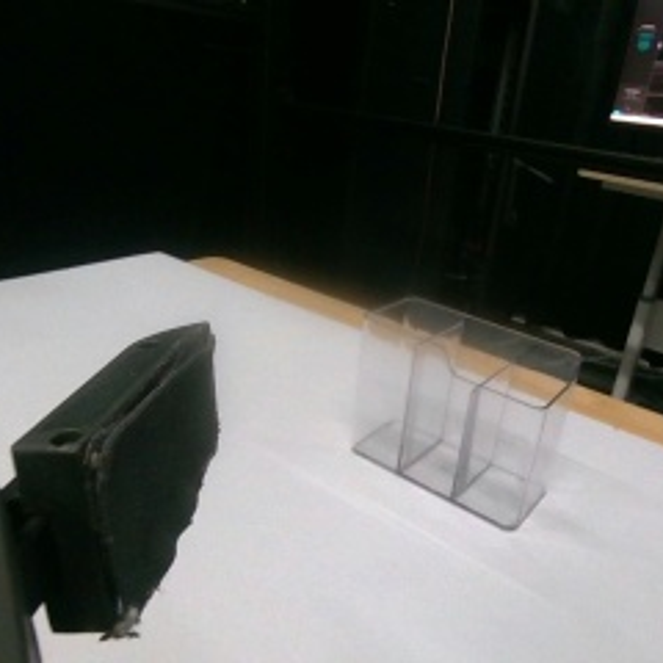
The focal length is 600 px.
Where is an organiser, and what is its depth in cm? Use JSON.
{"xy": [465, 382], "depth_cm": 34.6}
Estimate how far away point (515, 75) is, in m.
1.567
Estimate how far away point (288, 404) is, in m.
0.467
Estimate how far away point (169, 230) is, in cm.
119.3
